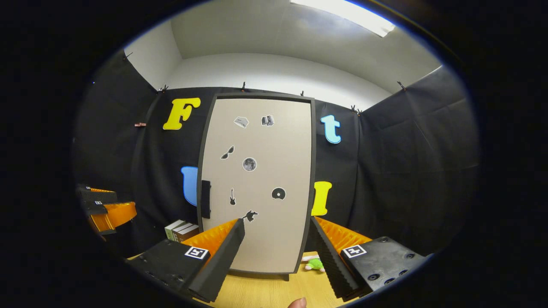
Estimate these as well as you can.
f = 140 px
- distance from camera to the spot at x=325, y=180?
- 1209 millimeters
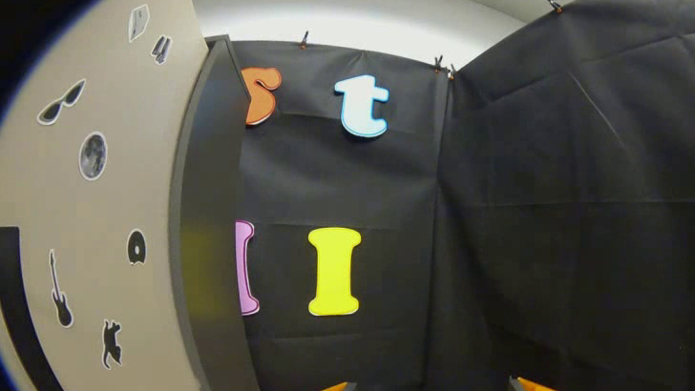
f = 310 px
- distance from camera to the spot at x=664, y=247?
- 291 millimeters
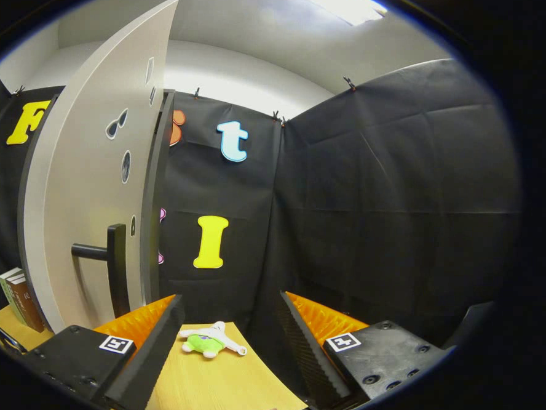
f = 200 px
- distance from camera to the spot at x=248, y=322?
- 1119 millimeters
